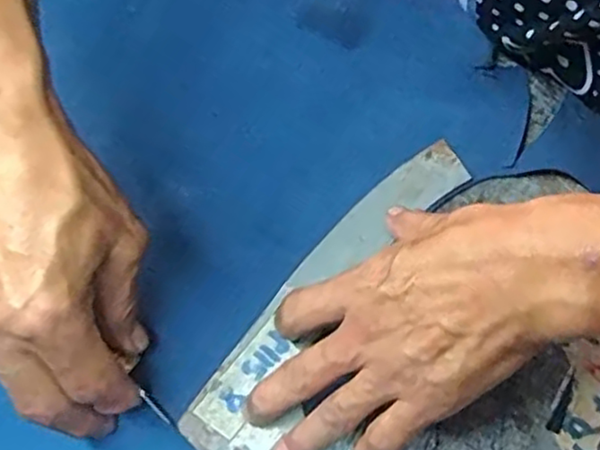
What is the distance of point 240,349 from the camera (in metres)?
0.358

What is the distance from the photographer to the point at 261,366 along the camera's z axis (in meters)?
0.354

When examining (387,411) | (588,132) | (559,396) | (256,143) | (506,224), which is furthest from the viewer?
(256,143)

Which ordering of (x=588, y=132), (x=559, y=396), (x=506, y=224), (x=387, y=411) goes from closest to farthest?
(x=506, y=224) < (x=387, y=411) < (x=559, y=396) < (x=588, y=132)

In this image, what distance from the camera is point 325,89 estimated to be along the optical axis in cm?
42.5

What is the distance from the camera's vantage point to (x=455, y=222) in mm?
278

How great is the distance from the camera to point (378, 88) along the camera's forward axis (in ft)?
1.363

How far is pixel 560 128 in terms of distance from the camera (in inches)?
14.82

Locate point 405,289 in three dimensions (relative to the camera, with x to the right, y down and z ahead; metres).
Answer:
(0.046, 0.027, 0.277)

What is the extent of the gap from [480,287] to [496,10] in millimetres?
186

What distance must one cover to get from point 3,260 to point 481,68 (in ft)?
0.930

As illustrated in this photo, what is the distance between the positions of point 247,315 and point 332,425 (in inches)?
3.49

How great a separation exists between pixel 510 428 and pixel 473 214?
125 mm

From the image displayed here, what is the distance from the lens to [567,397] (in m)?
0.327

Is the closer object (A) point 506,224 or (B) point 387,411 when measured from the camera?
(A) point 506,224

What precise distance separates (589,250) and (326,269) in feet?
0.557

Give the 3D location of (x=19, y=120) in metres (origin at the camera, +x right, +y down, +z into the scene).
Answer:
(-0.107, -0.041, 0.277)

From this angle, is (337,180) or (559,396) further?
(337,180)

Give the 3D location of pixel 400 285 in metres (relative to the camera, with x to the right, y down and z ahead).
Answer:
(0.044, 0.026, 0.279)

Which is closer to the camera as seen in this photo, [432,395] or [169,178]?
[432,395]

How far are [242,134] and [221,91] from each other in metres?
0.035

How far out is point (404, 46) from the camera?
1.379 feet

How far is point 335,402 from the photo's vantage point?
0.975ft
